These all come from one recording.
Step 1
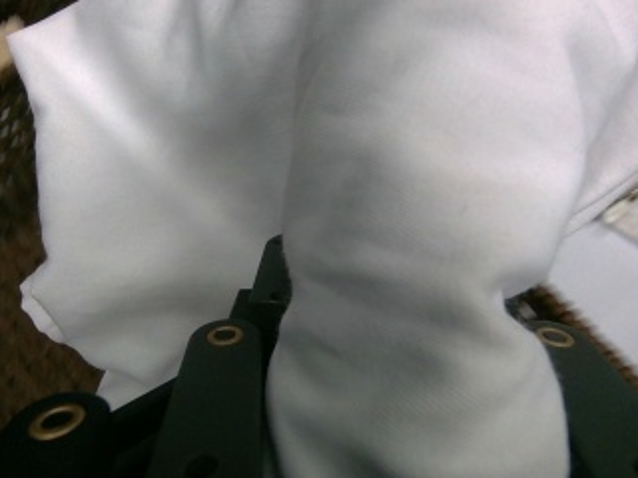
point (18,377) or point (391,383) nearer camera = Point (391,383).
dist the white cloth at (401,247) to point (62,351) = 0.26 m.
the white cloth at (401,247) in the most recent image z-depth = 0.06 m.
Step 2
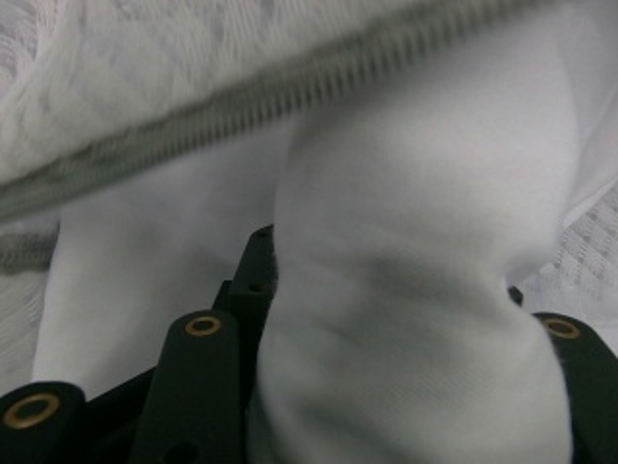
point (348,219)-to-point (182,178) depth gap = 0.08 m.
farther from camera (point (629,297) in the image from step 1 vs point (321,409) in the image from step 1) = Point (629,297) in the image from step 1.
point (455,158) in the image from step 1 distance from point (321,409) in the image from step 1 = 0.04 m.
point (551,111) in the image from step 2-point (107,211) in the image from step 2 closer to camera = Point (551,111) in the image from step 2.
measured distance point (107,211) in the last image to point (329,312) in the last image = 0.11 m.
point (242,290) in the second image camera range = 0.09 m.
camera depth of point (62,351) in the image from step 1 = 0.25 m.
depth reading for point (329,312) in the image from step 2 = 0.07 m.
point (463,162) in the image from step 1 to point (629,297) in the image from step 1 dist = 0.31 m.
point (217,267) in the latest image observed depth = 0.14 m.
